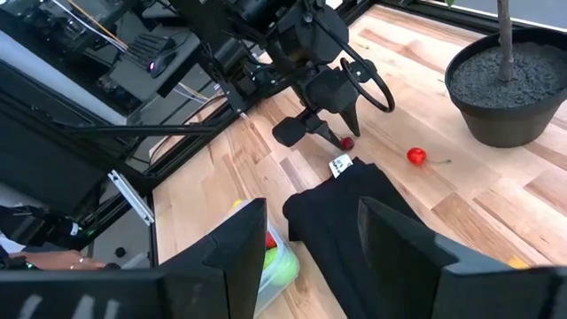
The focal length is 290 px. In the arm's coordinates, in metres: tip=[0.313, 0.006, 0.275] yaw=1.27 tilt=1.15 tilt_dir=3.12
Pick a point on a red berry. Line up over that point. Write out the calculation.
Red berry: pixel (416, 153)
Spot straight below the gripper: below the picture
Offset right in the picture ≈ 0.038 m
Offset up in the picture ≈ 0.213 m
Picture right, in the arm's axes = (cos(yaw), sin(yaw)) = (cos(1.27), sin(1.27)) = (0.296, 0.955)
Picture up, in the arm's axes = (-sin(yaw), cos(yaw)) = (-0.955, 0.296)
Move = offset right × picture right + offset up × picture up = 0.038 × (0.296, 0.955) + 0.213 × (-0.955, 0.296) = (-0.192, 0.099) m
Goal = tip + move = (0.313, 0.006) + (-0.192, 0.099) = (0.121, 0.105) m
Length of the move = √((-0.192)² + 0.099²) = 0.216 m
Lined up before the move (within 0.02 m)? 0.216 ≥ 0.02, so no
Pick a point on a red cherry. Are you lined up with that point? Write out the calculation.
Red cherry: pixel (347, 143)
Spot straight below the gripper: below the picture
Offset right in the picture ≈ -0.056 m
Offset up in the picture ≈ 0.281 m
Picture right, in the arm's axes = (cos(yaw), sin(yaw)) = (cos(1.27), sin(1.27)) = (0.296, 0.955)
Picture up, in the arm's axes = (-sin(yaw), cos(yaw)) = (-0.955, 0.296)
Move = offset right × picture right + offset up × picture up = -0.056 × (0.296, 0.955) + 0.281 × (-0.955, 0.296) = (-0.285, 0.030) m
Goal = tip + move = (0.313, 0.006) + (-0.285, 0.030) = (0.028, 0.036) m
Length of the move = √((-0.285)² + 0.030²) = 0.287 m
Lined up (within 0.02 m)? 0.287 ≥ 0.02, so no
